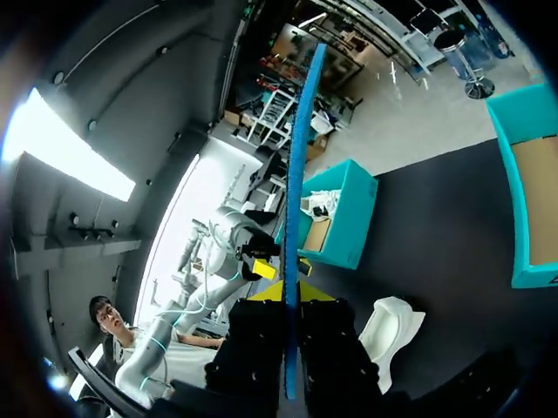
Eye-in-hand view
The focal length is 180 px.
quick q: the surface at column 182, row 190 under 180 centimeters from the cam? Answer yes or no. No
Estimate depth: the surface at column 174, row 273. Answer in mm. Approx. 1244 millimeters
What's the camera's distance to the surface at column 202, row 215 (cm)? Approx. 422.7 centimeters
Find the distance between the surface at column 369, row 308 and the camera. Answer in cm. Approx. 38.6 centimeters
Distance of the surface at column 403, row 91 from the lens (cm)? Approx. 176.2 centimeters
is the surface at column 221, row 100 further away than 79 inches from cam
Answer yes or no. Yes
